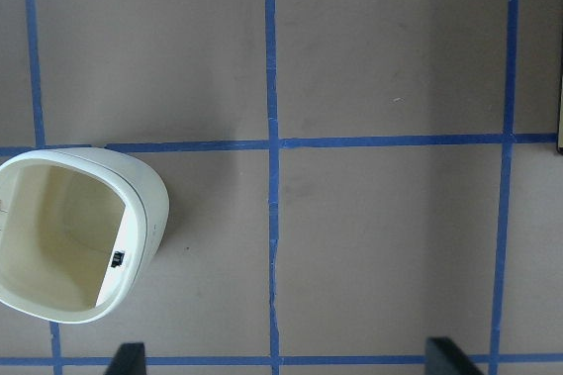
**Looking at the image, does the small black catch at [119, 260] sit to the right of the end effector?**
No

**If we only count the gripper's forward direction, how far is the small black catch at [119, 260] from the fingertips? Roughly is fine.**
0.19 m forward.

